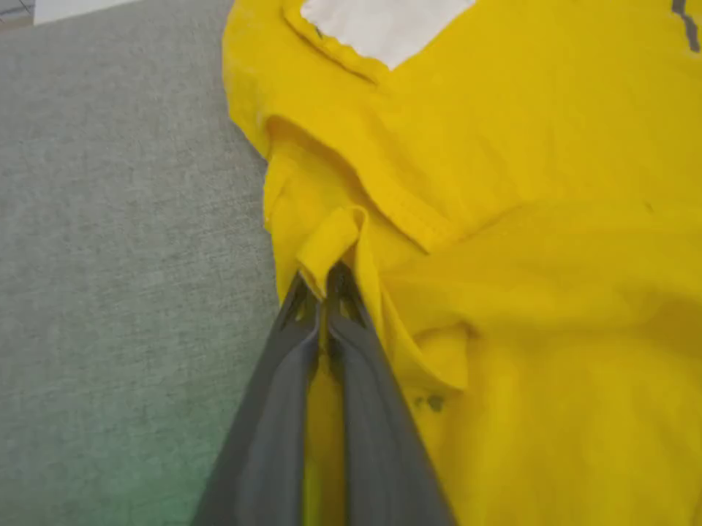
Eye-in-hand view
Q1. Any idea how far the surface at (129,193) is from the surface at (164,405)? No need to be exact.
A1. about 7 cm

Q2. Along the viewing direction, how far away is the surface at (164,405)? No need to be exact.
A2. about 9 cm

Q3. Which sits in front relative to the camera, the surface at (157,90) or the surface at (181,242)?
A3. the surface at (181,242)

Q4. Depth reading at the surface at (174,158)? No need to be exact.
A4. about 12 cm

Q5. Range to the surface at (77,235)? No need to be exact.
A5. about 11 cm

Q6. From this vantage point, how far off is the surface at (129,193)? No need to be exact.
A6. about 11 cm

Q7. Depth reading at the surface at (238,258)? No need to be exact.
A7. about 11 cm

